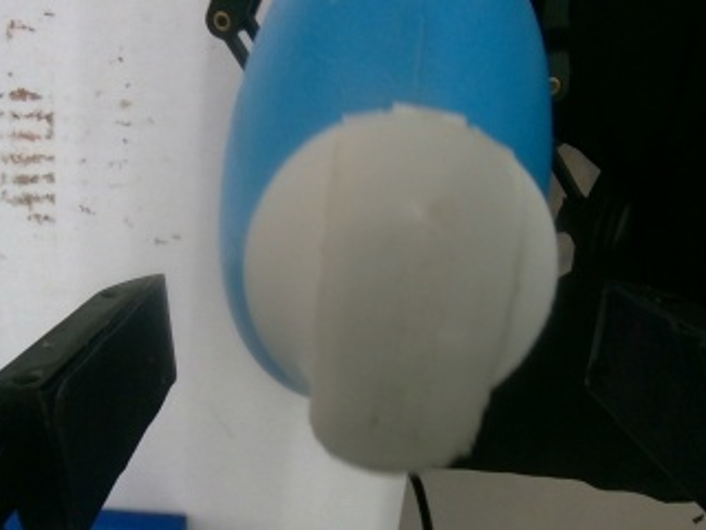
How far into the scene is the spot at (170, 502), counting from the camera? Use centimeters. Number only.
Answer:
30.5
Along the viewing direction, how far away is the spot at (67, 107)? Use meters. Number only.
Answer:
0.256
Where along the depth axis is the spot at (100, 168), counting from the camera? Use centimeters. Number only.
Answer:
26.4
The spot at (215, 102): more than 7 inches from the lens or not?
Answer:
Yes.
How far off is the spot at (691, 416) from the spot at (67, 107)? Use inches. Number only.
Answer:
11.7
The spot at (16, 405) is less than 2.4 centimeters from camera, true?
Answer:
No.
